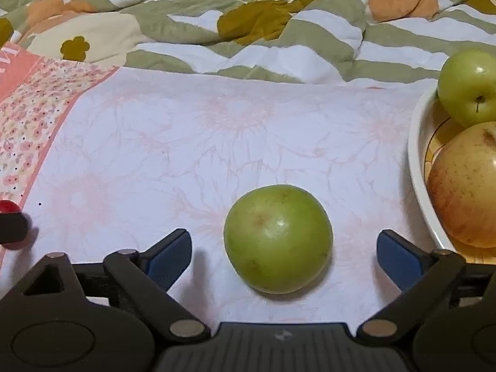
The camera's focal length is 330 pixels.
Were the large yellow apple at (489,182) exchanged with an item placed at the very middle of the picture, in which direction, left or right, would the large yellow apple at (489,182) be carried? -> Left.
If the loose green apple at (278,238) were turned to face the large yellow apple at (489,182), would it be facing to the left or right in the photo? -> Right.
